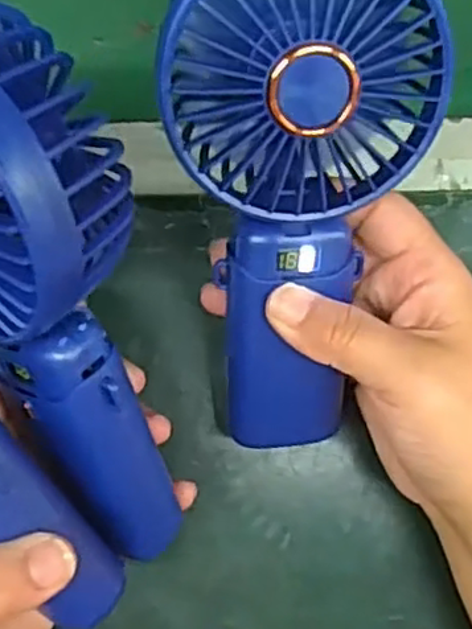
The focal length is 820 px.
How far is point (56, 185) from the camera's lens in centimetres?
18.7

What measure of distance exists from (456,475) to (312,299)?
7.6 cm

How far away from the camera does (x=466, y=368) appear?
0.866 ft

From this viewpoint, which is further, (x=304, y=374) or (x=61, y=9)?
(x=61, y=9)

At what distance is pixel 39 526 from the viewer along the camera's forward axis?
24.3 cm

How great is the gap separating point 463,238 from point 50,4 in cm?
21.1

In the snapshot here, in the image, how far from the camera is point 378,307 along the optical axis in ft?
0.97

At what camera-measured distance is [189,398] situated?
0.34 metres

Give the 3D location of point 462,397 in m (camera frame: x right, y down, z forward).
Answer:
(0.072, 0.026, 0.261)

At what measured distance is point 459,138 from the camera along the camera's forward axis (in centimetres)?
36.1

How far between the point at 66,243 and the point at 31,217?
12 millimetres

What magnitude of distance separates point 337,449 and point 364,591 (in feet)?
0.19

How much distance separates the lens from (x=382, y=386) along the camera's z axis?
0.26 meters

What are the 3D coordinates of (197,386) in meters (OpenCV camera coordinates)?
(-0.016, 0.029, 0.342)

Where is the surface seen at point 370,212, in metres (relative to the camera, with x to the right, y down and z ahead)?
(0.048, -0.036, 0.287)

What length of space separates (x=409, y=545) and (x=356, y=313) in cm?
12.9

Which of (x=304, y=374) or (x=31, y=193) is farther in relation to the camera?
(x=304, y=374)

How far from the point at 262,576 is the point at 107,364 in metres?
0.14

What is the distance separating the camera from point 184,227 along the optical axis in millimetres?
340

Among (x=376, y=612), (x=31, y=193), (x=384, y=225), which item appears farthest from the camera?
(x=376, y=612)

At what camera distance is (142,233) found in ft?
1.11

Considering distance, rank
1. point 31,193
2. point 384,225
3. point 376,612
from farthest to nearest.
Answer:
point 376,612 → point 384,225 → point 31,193

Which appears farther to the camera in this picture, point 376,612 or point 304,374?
point 376,612
